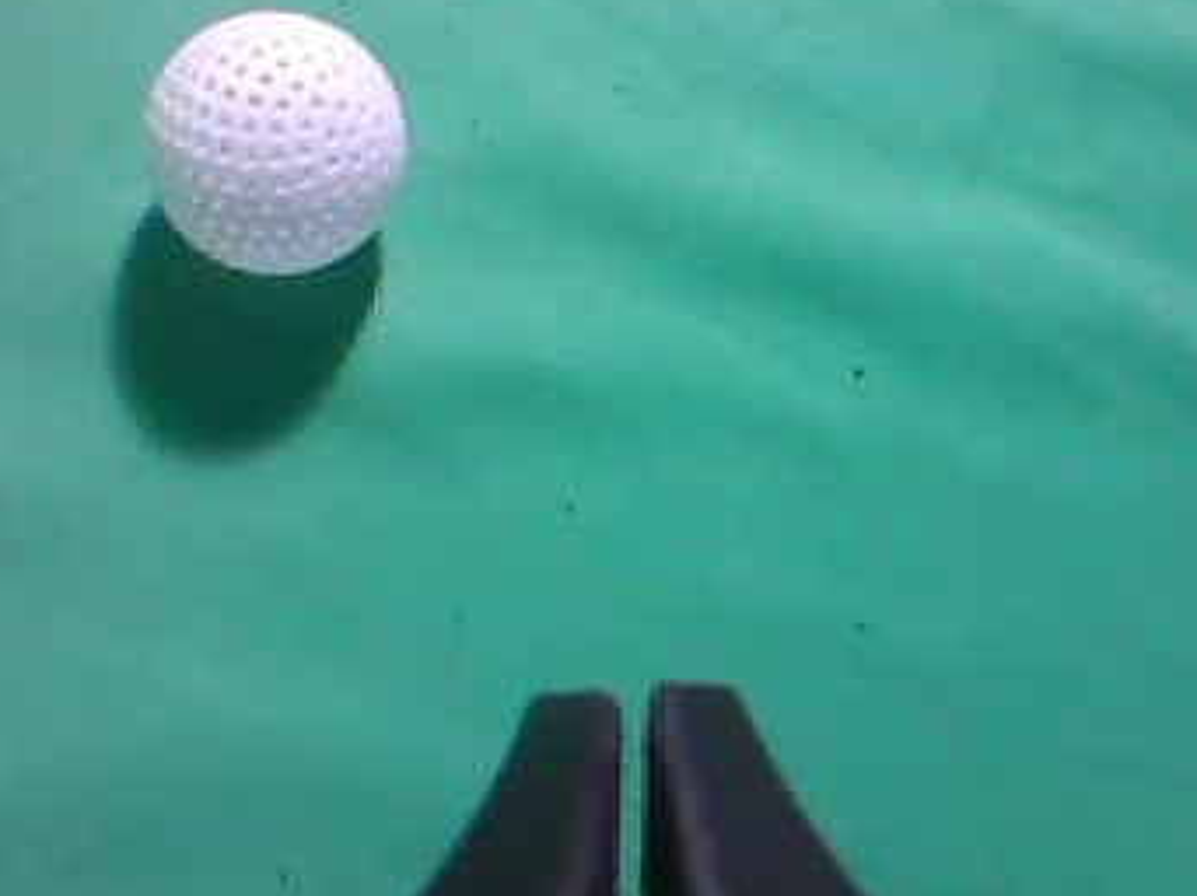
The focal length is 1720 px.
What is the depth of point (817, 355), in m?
0.282
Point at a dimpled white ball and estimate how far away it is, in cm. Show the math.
Position in the image: (274, 113)
Edges: (259, 12), (302, 271)
Span in pixels = √((302 - 259)² + (271 - 12)²) = 263 px
Actual span ≈ 3.8 cm
Distance = focal length × actual span / span in pixels = 1720 × 3.8 / 263 = 24.9 cm
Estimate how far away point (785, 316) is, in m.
0.284
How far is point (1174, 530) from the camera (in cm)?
27.9
